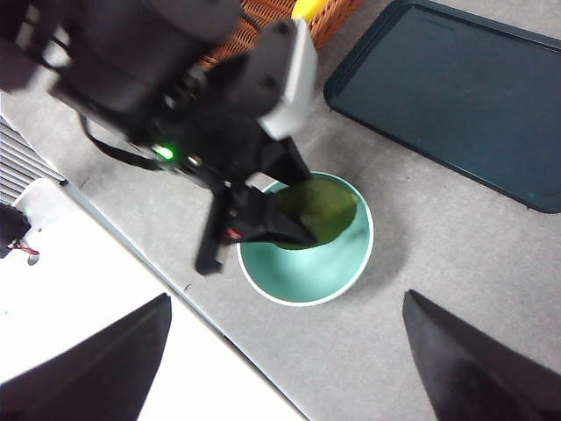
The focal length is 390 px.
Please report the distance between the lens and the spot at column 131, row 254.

~0.45 metres

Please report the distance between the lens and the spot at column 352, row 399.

~0.33 metres

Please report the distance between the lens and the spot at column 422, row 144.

~0.39 metres

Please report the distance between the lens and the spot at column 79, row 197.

~0.52 metres

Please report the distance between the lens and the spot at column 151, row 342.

~0.11 metres

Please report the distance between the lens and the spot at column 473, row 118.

~0.38 metres

